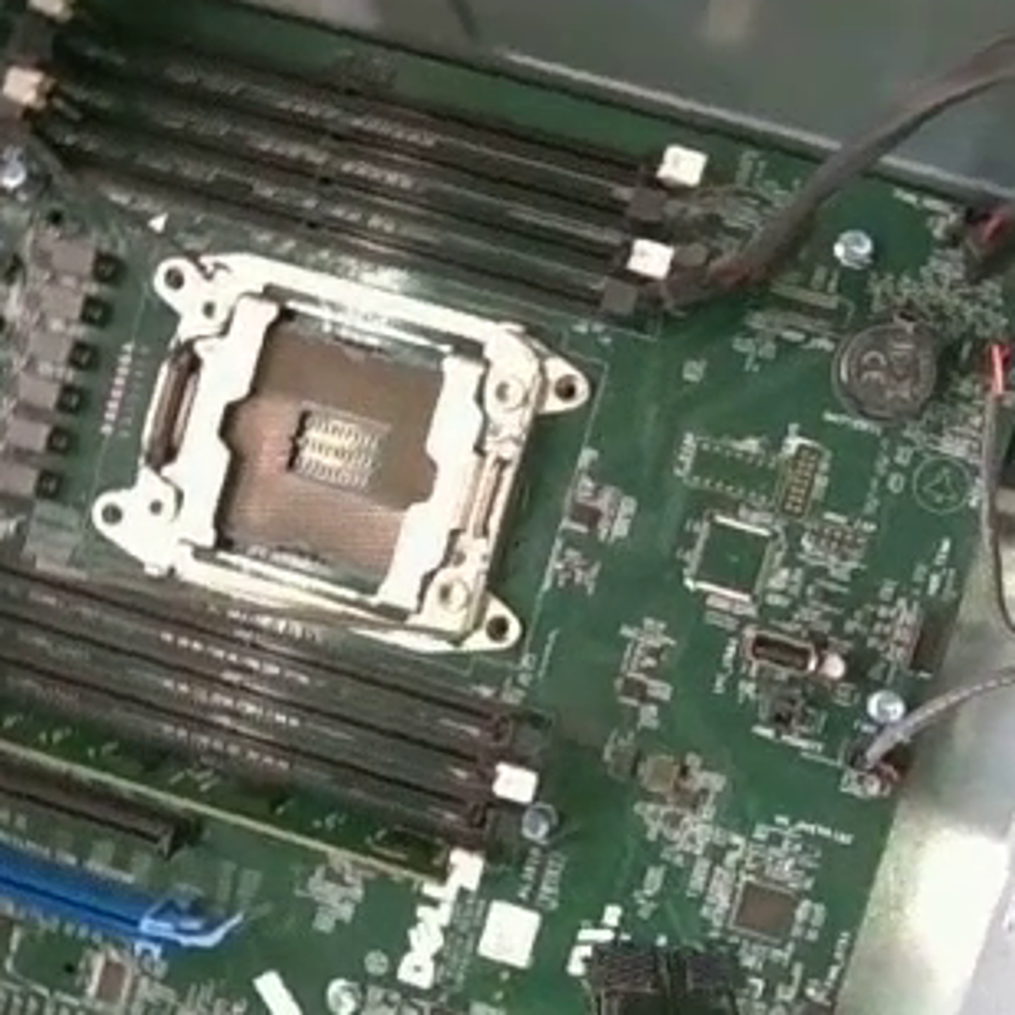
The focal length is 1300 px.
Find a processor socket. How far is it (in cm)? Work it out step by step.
Location: (336, 425)
Edge pixels: (151, 402), (506, 498)
Size in pixels = √((506 - 151)² + (498 - 402)²) = 368 px
Real size ≈ 8.5 cm
Distance from the camera = focal length · real size / size in pixels = 1300 · 8.5 / 368 = 30.0 cm
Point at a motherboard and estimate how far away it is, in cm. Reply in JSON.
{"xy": [280, 612], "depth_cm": 29.8}
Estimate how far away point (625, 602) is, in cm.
29.4
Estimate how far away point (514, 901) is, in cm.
29.8
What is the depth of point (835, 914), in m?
0.29
